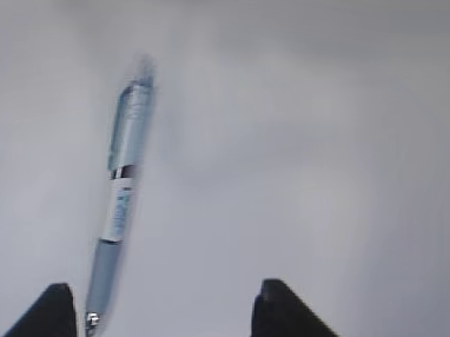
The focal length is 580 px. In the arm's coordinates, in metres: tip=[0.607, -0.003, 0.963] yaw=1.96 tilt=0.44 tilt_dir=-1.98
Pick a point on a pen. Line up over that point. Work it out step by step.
Pen: at (120, 206)
Going straight down, the gripper lands at: (262, 190)
Offset right in the picture ~ -0.071 m
Offset up in the picture ~ -0.010 m
Picture right, in the arm's axes = (cos(yaw), sin(yaw)) = (cos(1.96), sin(1.96)) = (-0.379, 0.925)
Picture up, in the arm's axes = (-sin(yaw), cos(yaw)) = (-0.925, -0.379)
Move = offset right * picture right + offset up * picture up = -0.071 * (-0.379, 0.925) + (-0.010) * (-0.925, -0.379) = (0.036, -0.062) m
Goal = tip + move = (0.607, -0.003) + (0.036, -0.062) = (0.643, -0.065) m
Distance to move = sqrt(0.036**2 + (-0.062)**2) = 0.072 m
Lined up to begin with (within 0.02 m)? 0.072 >= 0.02, so no
